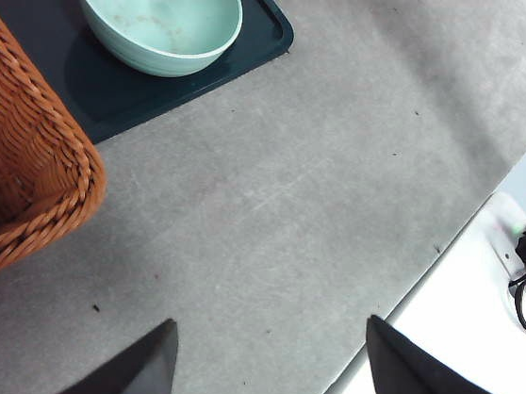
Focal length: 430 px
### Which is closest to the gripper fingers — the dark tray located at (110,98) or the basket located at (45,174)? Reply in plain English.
If you compare the dark tray and the basket, the one nearest the gripper jaws is the basket.

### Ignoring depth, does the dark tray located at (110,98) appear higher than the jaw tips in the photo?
Yes.

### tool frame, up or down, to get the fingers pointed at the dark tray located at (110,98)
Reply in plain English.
In the gripper frame, the vertical direction toward the dark tray located at (110,98) is up.

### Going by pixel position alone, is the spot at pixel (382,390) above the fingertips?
No.

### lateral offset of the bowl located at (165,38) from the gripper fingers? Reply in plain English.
To be in line with the bowl, the fingertips should slide 3.7in left.

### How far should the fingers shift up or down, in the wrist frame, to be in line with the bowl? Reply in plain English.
In the gripper's frame, the bowl sits relative to its pointing line, up or down, at 3.7in up.

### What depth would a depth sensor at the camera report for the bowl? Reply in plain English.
The picture puts the bowl at a depth of 14.4in.

